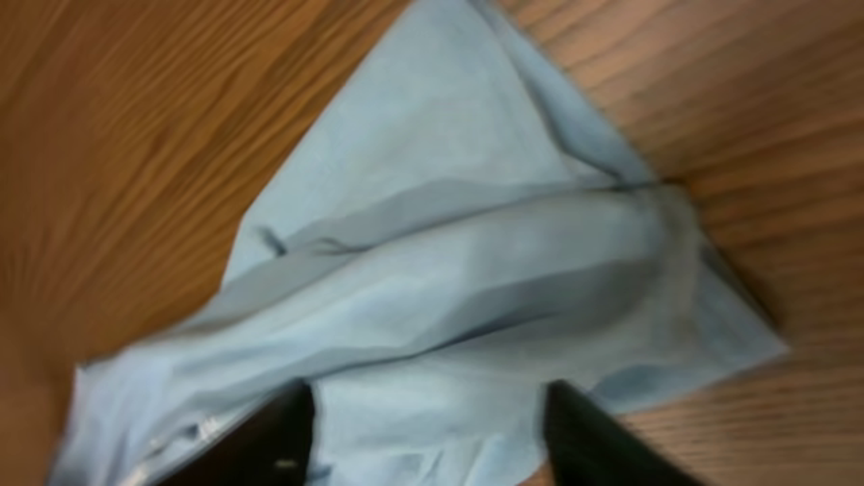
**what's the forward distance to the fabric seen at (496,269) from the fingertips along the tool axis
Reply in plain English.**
Counting only the direction the gripper points, the fabric seen at (496,269) is ahead of the jaw tips by 75 mm.

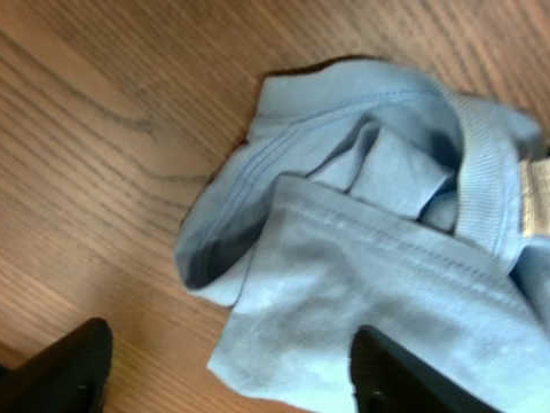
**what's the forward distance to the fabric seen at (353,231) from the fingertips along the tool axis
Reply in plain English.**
Counting only the direction the gripper points, the fabric seen at (353,231) is ahead of the jaw tips by 65 mm.

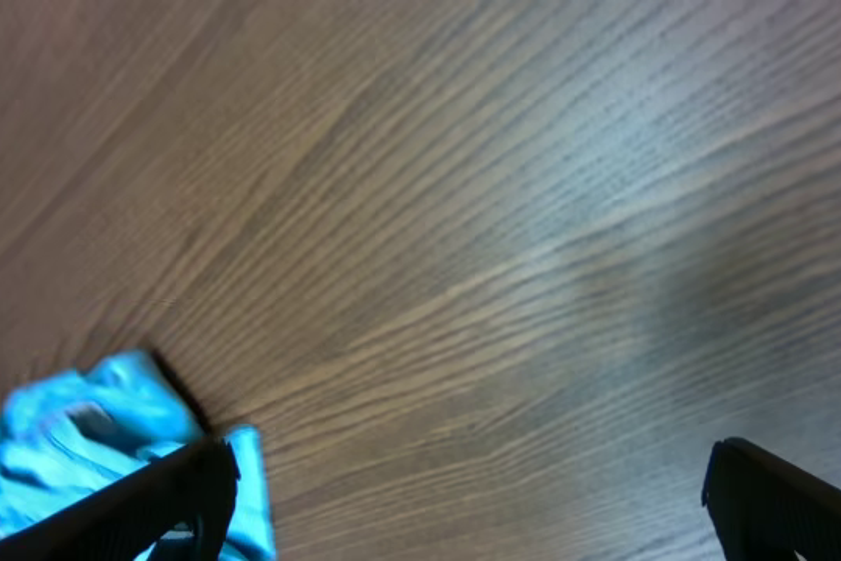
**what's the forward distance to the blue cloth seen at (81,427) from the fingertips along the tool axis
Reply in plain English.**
Counting only the direction the gripper points, the blue cloth seen at (81,427) is ahead of the jaw tips by 222 mm.

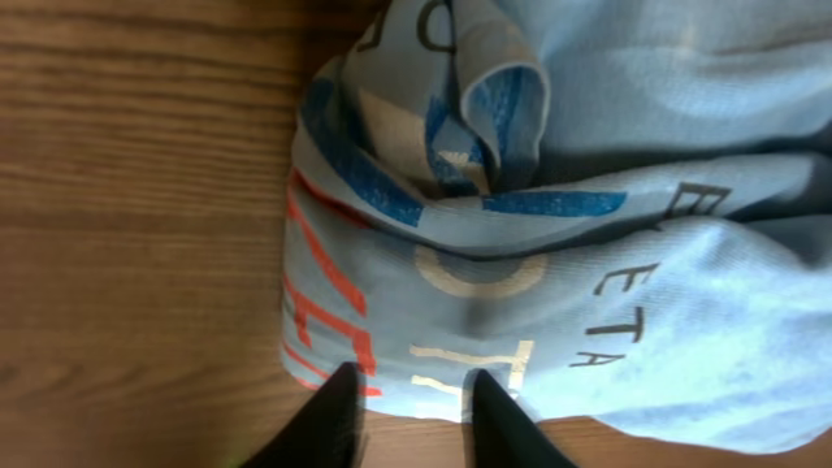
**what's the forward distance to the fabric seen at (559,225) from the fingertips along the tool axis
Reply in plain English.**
Counting only the direction the gripper points, the fabric seen at (559,225) is ahead of the jaw tips by 11 mm.

